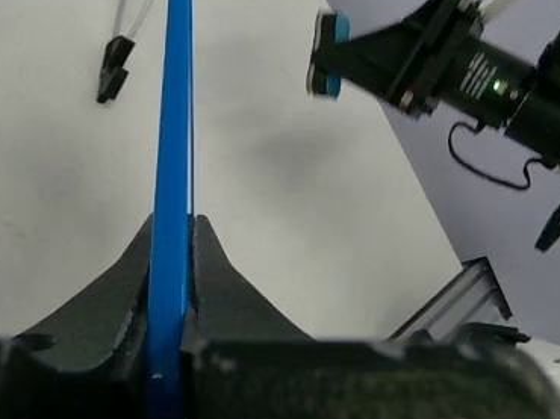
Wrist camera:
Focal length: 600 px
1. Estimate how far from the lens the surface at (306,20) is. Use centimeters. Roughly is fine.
~84cm
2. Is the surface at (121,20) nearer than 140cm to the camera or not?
yes
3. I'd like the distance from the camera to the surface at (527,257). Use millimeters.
~903mm
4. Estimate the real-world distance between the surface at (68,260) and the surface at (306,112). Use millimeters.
~393mm
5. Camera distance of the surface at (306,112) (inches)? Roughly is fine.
~30in
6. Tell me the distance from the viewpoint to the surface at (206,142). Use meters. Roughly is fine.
~0.63m
